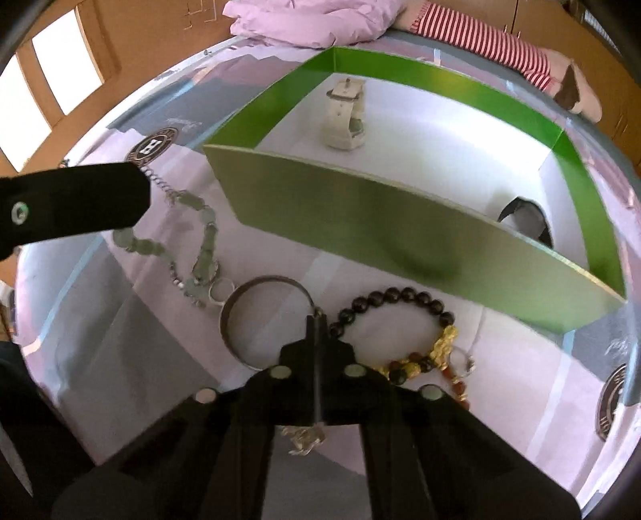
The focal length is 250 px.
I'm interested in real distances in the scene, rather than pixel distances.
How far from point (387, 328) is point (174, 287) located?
0.135 metres

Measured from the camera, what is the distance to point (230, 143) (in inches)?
4.86

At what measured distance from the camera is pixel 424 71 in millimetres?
168

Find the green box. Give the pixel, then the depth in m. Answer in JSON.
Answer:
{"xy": [361, 224], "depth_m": 0.112}

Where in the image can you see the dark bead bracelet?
(401, 294)

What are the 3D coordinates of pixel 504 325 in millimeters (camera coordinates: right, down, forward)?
(120, 42, 120)

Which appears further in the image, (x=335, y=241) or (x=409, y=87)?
(x=409, y=87)

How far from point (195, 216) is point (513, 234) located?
19.5cm

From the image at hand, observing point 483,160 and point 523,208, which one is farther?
point 483,160

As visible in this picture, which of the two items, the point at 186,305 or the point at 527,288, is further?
the point at 186,305

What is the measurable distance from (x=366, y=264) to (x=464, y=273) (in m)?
0.058

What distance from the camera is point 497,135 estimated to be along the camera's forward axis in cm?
18.4

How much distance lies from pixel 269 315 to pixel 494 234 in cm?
11.9

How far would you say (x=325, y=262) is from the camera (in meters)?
0.148

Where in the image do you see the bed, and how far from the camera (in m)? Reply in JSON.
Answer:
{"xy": [120, 340], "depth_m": 0.126}

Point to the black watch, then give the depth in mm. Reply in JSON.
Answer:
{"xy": [525, 216], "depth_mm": 137}

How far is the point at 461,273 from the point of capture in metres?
0.110

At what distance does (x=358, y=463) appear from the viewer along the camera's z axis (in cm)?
9.4

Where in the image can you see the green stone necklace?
(206, 240)

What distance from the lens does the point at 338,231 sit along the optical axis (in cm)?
12.6

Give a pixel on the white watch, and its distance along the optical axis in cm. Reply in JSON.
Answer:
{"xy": [345, 116], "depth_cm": 15.3}

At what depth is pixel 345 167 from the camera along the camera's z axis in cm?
18.3

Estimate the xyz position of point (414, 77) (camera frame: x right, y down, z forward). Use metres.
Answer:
(0.096, -0.180, 0.179)
